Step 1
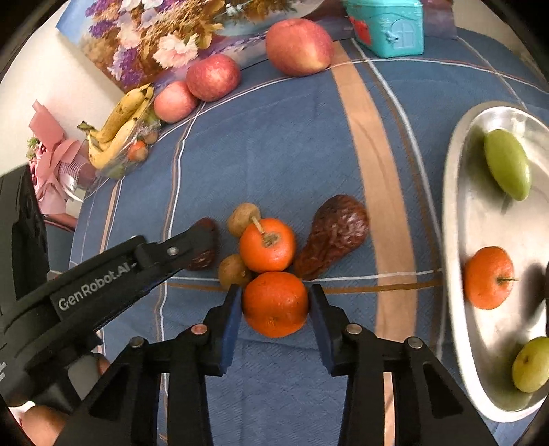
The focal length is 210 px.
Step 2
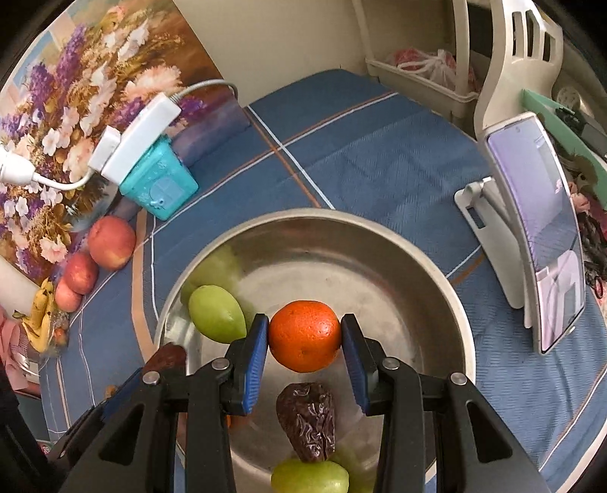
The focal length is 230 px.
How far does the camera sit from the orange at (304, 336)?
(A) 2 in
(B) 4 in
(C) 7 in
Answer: B
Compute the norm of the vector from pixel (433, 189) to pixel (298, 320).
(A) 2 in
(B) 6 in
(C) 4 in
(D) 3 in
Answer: B
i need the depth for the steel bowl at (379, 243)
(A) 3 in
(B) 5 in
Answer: B
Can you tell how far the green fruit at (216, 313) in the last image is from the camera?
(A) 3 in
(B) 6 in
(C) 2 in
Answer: B
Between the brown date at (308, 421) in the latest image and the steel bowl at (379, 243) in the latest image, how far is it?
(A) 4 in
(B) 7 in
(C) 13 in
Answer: A
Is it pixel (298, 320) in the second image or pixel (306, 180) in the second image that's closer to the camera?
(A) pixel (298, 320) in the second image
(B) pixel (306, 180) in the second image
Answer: A
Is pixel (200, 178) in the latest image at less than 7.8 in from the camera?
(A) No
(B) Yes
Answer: A
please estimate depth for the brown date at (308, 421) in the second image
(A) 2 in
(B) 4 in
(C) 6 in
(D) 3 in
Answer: B
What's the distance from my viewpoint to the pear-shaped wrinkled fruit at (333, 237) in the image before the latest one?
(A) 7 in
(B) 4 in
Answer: B
